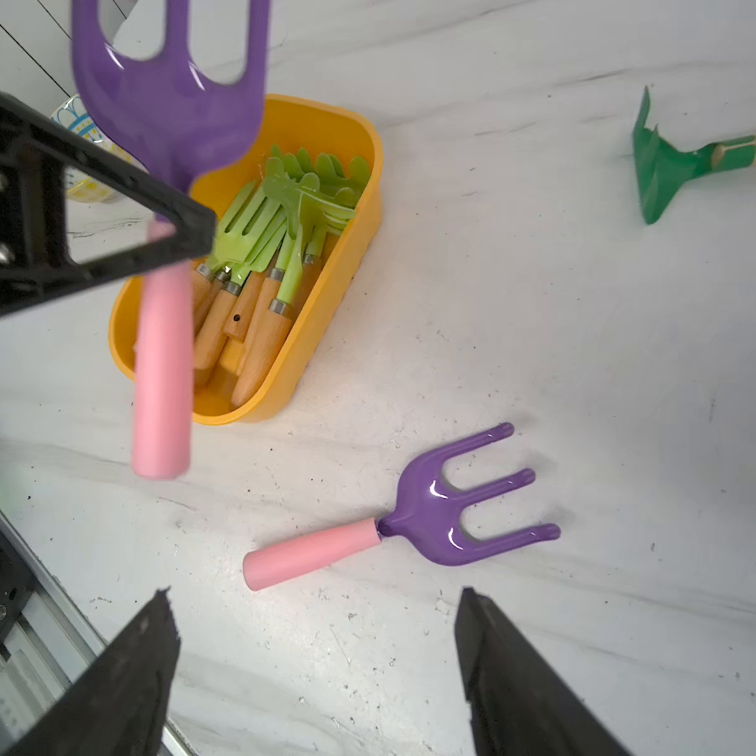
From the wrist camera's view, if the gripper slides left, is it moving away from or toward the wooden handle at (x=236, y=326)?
Toward
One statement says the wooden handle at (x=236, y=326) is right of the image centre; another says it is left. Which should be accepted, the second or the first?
The second
